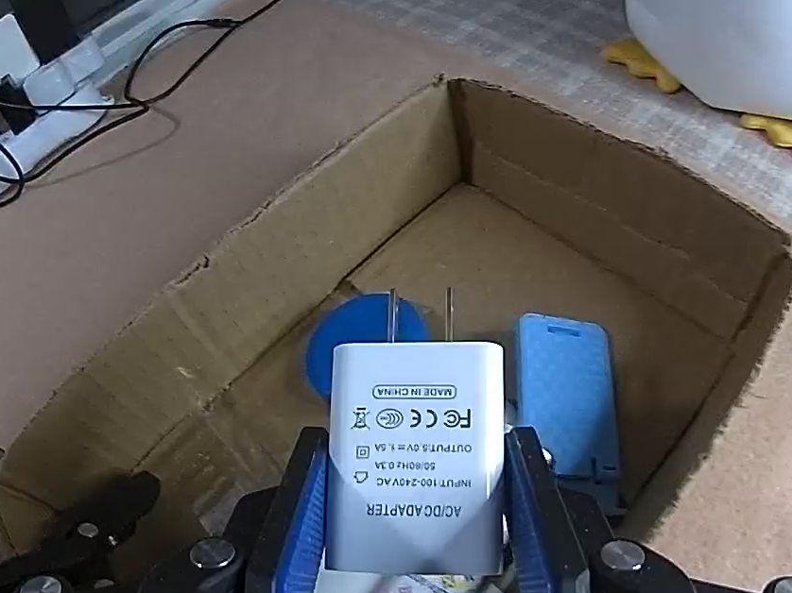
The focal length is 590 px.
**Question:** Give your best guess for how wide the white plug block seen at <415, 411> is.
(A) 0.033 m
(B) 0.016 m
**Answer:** A

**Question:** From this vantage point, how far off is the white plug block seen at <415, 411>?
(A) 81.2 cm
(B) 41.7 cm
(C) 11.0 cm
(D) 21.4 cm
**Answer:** C

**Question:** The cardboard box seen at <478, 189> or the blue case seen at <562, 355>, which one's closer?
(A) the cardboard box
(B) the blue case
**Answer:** B

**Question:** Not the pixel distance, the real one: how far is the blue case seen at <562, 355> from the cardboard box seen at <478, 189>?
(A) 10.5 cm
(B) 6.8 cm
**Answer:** A

